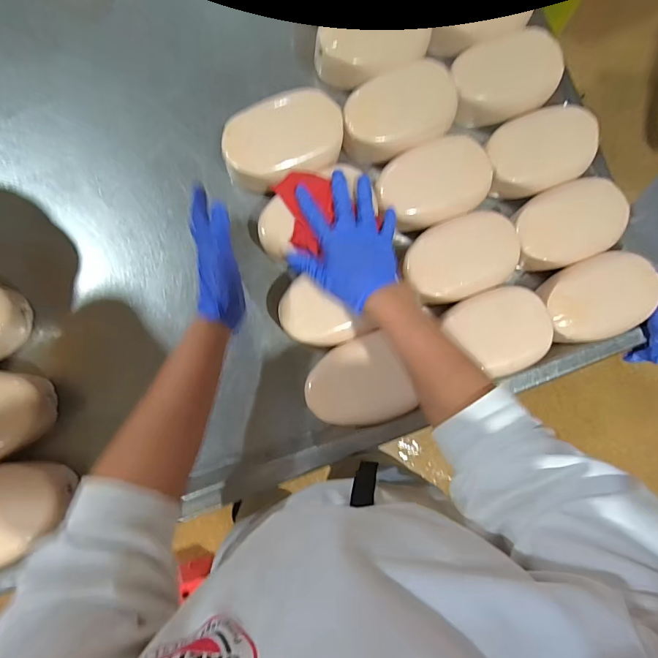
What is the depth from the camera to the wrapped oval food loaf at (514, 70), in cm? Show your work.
Edges: (457, 95), (563, 57)
Real size across the line of sight ≈ 15.1 cm
Apparent size = √((563 - 457)² + (95 - 57)²) = 113 px
Focal length ≈ 410 px
Distance = focal length × real size / apparent size = 410 × 15.1 / 113 = 54.8 cm
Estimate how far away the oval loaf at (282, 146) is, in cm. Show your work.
Edges: (224, 162), (342, 114)
Real size across the line of sight ≈ 16.2 cm
Apparent size = √((342 - 224)² + (162 - 114)²) = 127 px
Distance = focal length × real size / apparent size = 410 × 16.2 / 127 = 52.3 cm
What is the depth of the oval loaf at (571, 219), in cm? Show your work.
Edges: (520, 246), (628, 203)
Real size across the line of sight ≈ 15.5 cm
Apparent size = √((628 - 520)² + (246 - 203)²) = 116 px
Distance = focal length × real size / apparent size = 410 × 15.5 / 116 = 54.8 cm
